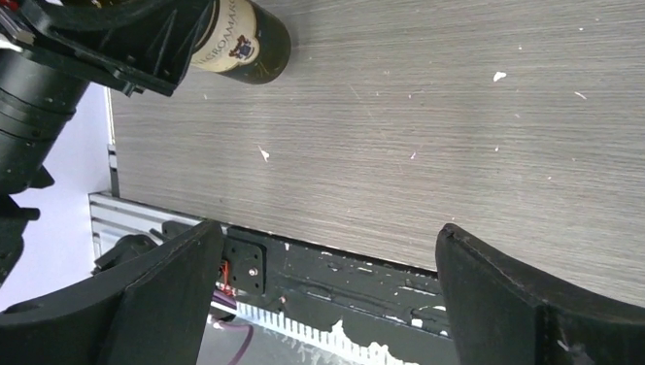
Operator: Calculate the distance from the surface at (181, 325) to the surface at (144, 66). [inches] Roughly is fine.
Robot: about 9 in
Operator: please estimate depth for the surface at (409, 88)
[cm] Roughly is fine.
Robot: about 40 cm
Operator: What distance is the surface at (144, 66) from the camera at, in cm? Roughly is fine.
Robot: about 28 cm
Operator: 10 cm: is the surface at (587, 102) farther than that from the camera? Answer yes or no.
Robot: yes
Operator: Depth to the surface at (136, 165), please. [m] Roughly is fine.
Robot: about 0.67 m
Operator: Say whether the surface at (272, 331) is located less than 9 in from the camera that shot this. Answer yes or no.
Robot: no
